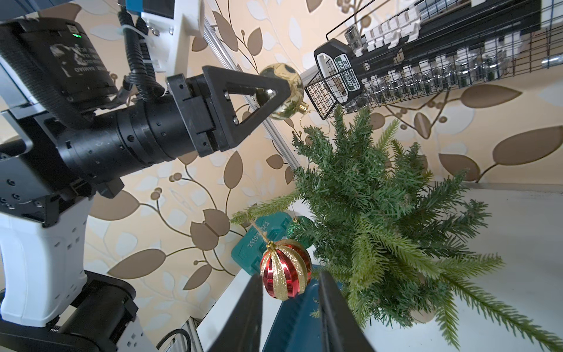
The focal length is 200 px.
Estimate how much forward motion is left before the fingertips draw level with the glittery green bauble at 300,227. In cm, please. Digits only.

19

Would you say the glittery green bauble at 300,227 is left or right of the gripper?

right

